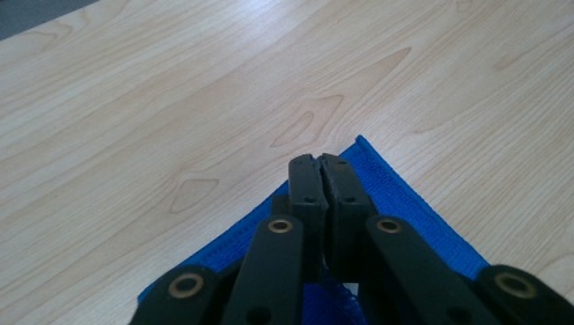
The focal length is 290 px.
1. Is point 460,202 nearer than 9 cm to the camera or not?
No.
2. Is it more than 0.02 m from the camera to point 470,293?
Yes.
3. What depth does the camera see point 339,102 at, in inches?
7.7 in.
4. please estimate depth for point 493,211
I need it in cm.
16.7 cm.
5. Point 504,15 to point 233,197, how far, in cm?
26.1 cm.
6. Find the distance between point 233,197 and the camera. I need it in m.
0.166 m.
